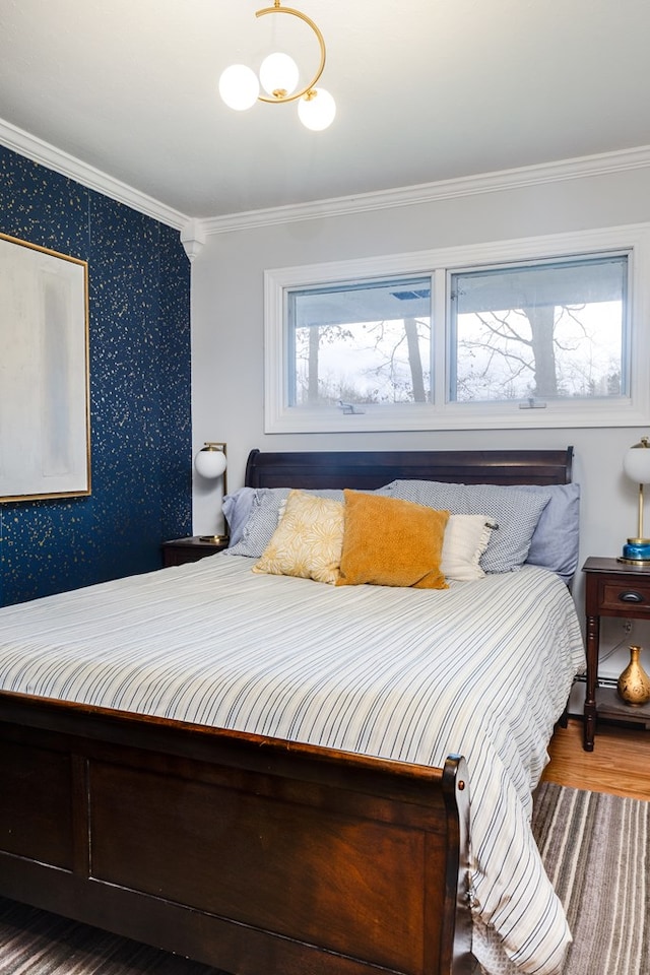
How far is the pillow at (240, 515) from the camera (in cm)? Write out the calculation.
Opposite edges: (253, 488), (229, 547)
Real size ≈ 32.6 cm
Size in the image = √((253 - 229)² + (547 - 488)²) = 64 px
Focal length ≈ 690 px
Distance from the camera = focal length · real size / size in the image = 690 · 32.6 / 64 = 351.5 cm
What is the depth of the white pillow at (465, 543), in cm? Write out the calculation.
Opposite edges: (467, 514), (467, 581)
Real size ≈ 27.3 cm
Size in the image = 581 - 514 = 67 px
Distance from the camera = focal length · real size / size in the image = 690 · 27.3 / 67 = 281.1 cm
